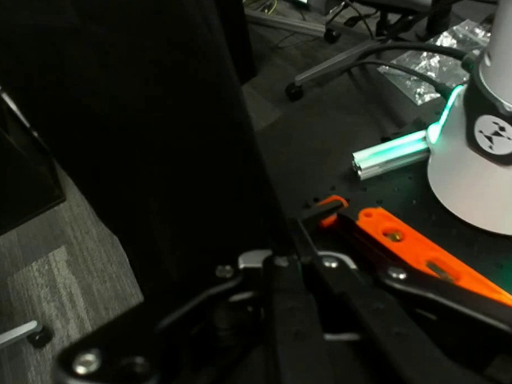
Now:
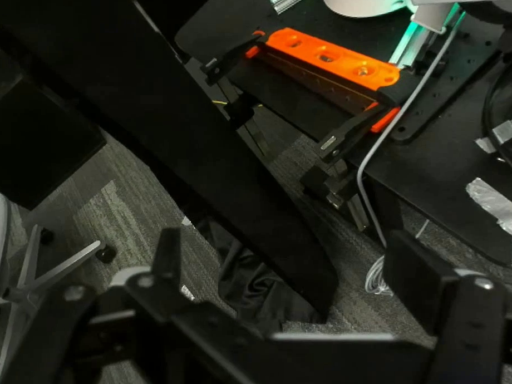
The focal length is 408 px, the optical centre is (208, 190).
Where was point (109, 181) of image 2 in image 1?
[60, 246]
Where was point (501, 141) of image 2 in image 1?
out of view
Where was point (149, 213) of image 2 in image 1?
[102, 296]
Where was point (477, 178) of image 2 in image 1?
out of view
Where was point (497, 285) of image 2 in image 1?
on the gripper
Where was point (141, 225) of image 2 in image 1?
[89, 308]
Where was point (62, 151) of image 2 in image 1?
[12, 201]
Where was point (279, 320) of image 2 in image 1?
out of view
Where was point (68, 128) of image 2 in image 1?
[26, 178]
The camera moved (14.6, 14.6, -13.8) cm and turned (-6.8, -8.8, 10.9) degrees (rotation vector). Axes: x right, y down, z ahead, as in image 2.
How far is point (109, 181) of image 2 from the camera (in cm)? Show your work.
Match in image 1: (60, 246)
Lens distortion: small
Corrected for the turn = (60, 246) rotated by (6.8, 8.8, -10.9) degrees = (137, 216)
Parallax in y = 216 - 181 = 35 px
Pixels from centre = 216 - 190 = 26 px
Depth = (focal length × move down - pixels from centre × move ahead) / parallax = (408 × 14.6 - 26 × (-13.8)) / 35 = (5956.8 - (-358.8)) / 35 = 6315.6 / 35 = 180.4 cm
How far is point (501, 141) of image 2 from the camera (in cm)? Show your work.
Match in image 1: out of view, so can't triangulate
Depth ≈ 39.6 cm
